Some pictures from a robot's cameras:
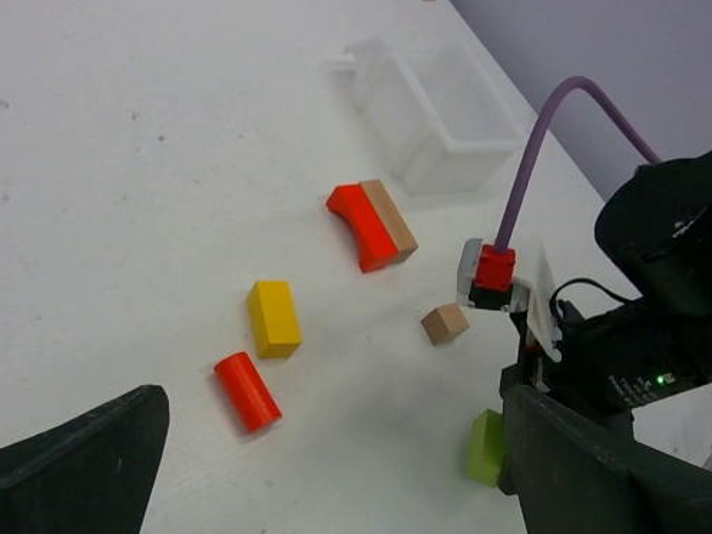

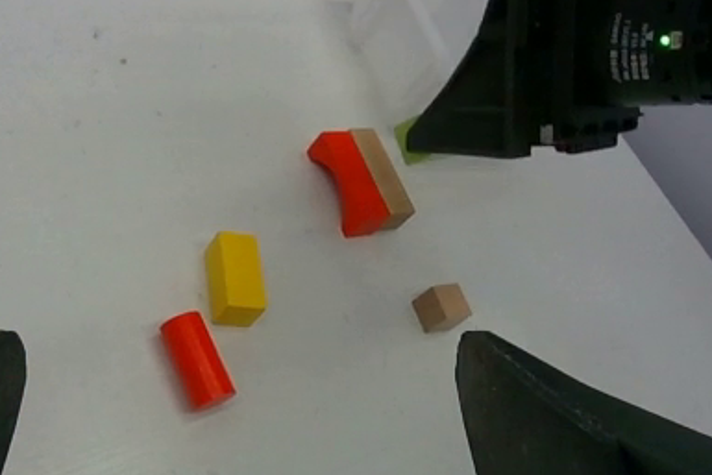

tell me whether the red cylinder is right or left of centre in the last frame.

left

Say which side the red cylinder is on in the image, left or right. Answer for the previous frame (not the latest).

left

